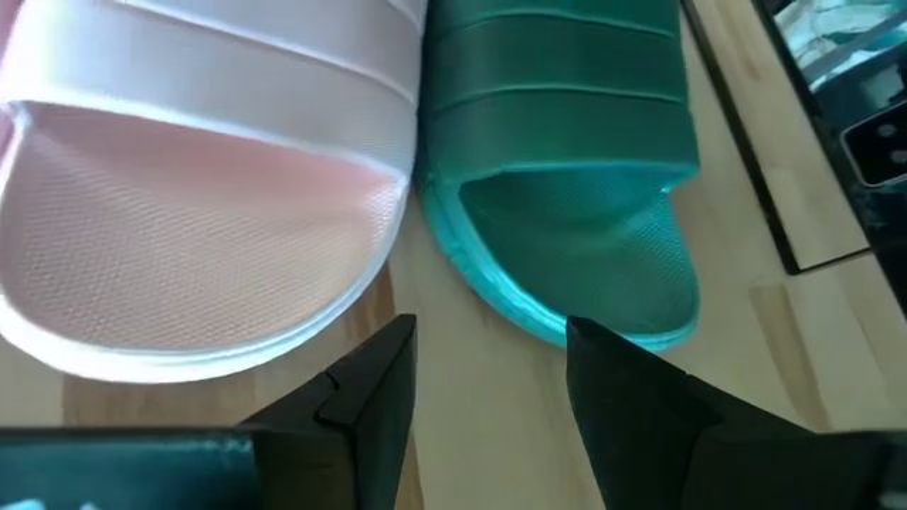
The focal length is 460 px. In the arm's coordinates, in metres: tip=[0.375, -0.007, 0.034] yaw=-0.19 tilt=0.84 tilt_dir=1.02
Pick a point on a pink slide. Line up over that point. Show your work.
Pink slide: at (209, 156)
Going straight down, the gripper lands at: (432, 374)
Gap right in the image ~ -0.075 m
Gap up in the image ~ 0.051 m
Image right, in the arm's axes = (cos(yaw), sin(yaw)) = (cos(-0.19), sin(-0.19)) = (0.982, -0.189)
Image up, in the arm's axes = (-sin(yaw), cos(yaw)) = (0.189, 0.982)
Move = gap right * image right + gap up * image up = -0.075 * (0.982, -0.189) + 0.051 * (0.189, 0.982) = (-0.064, 0.064) m
Target = tip + move = (0.375, -0.007) + (-0.064, 0.064) = (0.311, 0.057) m
Distance to move = sqrt((-0.064)**2 + 0.064**2) = 0.091 m
Lined up already (within 0.02 m)? 0.091 >= 0.02, so no
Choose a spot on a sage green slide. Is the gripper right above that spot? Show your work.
Sage green slide: at (559, 142)
Going straight down, the gripper lands at: (432, 374)
Gap right in the image ~ 0.027 m
Gap up in the image ~ 0.067 m
Image right, in the arm's axes = (cos(yaw), sin(yaw)) = (cos(-0.19), sin(-0.19)) = (0.982, -0.189)
Image up, in the arm's axes = (-sin(yaw), cos(yaw)) = (0.189, 0.982)
Move = gap right * image right + gap up * image up = 0.027 * (0.982, -0.189) + 0.067 * (0.189, 0.982) = (0.039, 0.061) m
Target = tip + move = (0.375, -0.007) + (0.039, 0.061) = (0.414, 0.054) m
Distance to move = sqrt(0.039**2 + 0.061**2) = 0.072 m
Lined up (within 0.02 m)? 0.072 >= 0.02, so no
